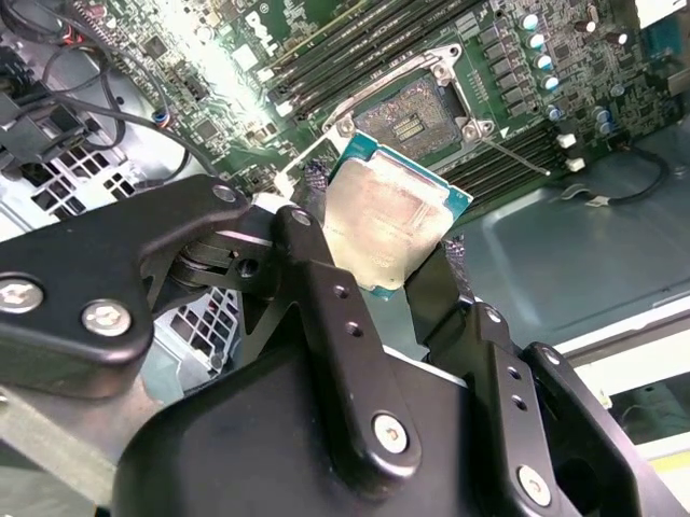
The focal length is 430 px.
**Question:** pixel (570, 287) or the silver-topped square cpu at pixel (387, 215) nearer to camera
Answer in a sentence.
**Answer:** Between pixel (570, 287) and the silver-topped square cpu at pixel (387, 215), the one closer to the camera is the silver-topped square cpu at pixel (387, 215).

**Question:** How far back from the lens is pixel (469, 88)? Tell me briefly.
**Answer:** Looking through the camera, pixel (469, 88) is about 28.0 cm away.

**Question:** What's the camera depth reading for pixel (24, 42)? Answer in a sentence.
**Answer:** The estimated depth of pixel (24, 42) from the camera is 26.4 cm.

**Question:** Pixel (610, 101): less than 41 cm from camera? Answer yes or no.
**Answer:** Yes.

